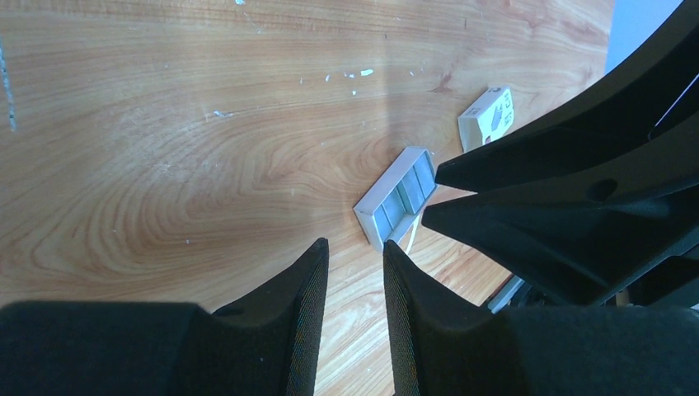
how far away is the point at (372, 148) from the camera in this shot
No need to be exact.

19 centimetres

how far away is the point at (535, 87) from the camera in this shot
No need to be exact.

35 centimetres

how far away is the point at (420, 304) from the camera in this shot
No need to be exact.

8 centimetres

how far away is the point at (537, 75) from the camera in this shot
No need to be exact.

35 centimetres

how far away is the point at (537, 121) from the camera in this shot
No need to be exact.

16 centimetres

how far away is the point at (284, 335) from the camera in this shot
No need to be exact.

6 centimetres

